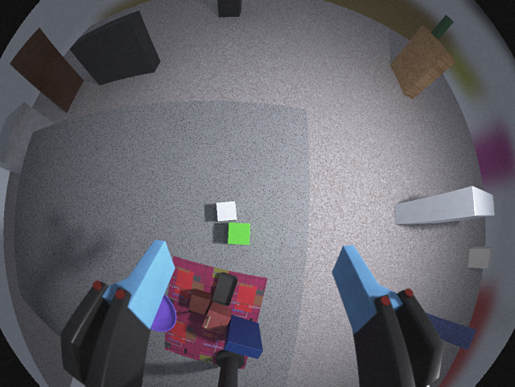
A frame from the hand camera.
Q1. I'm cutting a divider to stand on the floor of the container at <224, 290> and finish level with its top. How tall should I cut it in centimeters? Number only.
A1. 1.5

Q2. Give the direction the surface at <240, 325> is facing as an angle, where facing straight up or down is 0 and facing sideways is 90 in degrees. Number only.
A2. 90

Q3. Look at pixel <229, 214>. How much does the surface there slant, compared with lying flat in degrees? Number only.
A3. 0

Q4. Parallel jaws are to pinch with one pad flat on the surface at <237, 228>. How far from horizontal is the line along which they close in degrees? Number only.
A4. 90

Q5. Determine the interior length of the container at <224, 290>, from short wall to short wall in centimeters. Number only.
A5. 8.8

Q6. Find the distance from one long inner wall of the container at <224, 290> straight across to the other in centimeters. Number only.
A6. 4.7

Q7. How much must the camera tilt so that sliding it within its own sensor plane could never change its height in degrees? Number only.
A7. 11

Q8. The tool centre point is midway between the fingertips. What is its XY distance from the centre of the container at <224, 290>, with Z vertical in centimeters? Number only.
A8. 16.9

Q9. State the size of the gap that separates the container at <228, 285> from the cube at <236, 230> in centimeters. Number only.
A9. 8.7

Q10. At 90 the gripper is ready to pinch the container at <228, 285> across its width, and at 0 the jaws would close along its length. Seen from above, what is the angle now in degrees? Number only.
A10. 74

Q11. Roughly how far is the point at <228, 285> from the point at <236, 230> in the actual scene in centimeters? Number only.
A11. 16.3

